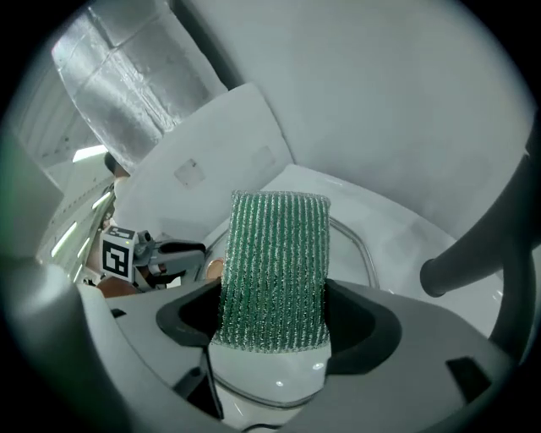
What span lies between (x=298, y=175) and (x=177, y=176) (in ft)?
0.929

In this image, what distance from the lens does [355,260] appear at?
14.0 centimetres

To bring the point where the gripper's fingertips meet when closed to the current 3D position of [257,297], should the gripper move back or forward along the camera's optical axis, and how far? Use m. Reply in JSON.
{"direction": "back", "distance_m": 0.021}

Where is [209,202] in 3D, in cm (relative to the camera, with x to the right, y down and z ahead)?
(-17.0, -3.8, 31.9)

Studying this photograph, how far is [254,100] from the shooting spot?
240 millimetres

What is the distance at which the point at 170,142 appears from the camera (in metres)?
0.208

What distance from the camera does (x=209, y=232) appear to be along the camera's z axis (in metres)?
0.362

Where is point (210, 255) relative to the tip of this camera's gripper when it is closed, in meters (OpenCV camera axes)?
(-0.131, 0.032, 0.151)

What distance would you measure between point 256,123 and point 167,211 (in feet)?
1.033

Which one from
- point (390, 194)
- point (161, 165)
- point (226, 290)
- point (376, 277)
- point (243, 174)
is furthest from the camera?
point (243, 174)

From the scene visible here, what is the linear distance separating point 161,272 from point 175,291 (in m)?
0.177

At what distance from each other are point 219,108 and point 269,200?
0.902 ft

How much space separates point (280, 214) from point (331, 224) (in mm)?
109

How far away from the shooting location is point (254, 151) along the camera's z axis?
0.307 m

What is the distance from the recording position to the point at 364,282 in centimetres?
12.1

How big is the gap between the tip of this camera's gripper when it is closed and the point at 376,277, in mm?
128

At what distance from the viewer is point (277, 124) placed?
0.294m

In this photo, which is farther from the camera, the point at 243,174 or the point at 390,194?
the point at 243,174

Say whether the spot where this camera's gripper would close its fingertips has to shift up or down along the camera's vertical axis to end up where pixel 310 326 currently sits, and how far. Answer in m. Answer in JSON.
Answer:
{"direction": "down", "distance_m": 0.031}

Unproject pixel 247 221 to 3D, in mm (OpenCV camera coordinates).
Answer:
(-22, 4, 107)

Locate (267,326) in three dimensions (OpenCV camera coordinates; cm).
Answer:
(-0.4, 8.0, 7.6)

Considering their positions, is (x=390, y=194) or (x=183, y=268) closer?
(x=390, y=194)

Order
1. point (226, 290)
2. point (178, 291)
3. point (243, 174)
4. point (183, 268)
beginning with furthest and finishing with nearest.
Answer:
point (243, 174), point (183, 268), point (226, 290), point (178, 291)

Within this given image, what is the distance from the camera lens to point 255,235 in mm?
104

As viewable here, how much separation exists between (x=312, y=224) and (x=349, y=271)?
0.094m

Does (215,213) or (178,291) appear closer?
(178,291)

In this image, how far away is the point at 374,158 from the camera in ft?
0.526
